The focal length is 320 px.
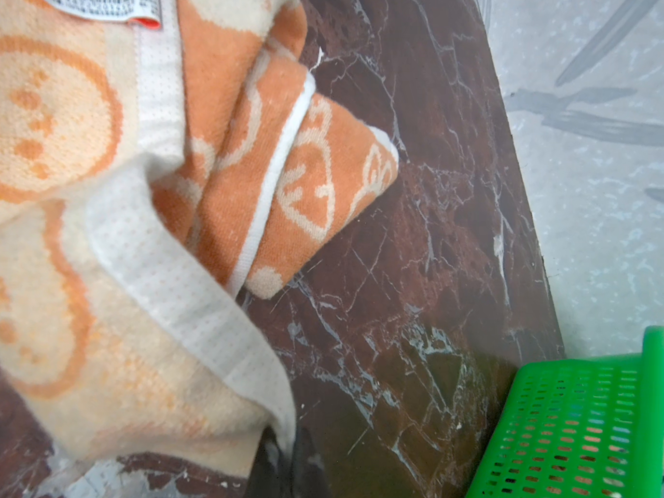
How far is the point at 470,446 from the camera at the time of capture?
0.267m

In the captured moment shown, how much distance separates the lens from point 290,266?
147mm

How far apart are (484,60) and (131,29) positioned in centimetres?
38.2

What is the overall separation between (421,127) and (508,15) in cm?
24.5

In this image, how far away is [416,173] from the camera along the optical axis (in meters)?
0.267

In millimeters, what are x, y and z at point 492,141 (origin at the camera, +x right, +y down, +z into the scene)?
(163, -105, 373)

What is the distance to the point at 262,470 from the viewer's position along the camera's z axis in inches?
2.87

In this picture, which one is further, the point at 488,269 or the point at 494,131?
the point at 494,131

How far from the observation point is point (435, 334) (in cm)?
25.5

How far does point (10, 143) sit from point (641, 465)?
306 millimetres

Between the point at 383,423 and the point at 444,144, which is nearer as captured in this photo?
the point at 383,423

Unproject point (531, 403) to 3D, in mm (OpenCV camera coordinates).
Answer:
(152, 113, 280)

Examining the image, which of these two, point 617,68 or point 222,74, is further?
point 617,68

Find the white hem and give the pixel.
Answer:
[182, 285]

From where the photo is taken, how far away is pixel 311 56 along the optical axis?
20.5 cm

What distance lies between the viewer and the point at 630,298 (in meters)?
0.416

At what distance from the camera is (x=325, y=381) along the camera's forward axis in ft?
0.584

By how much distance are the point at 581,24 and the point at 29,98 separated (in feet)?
1.588
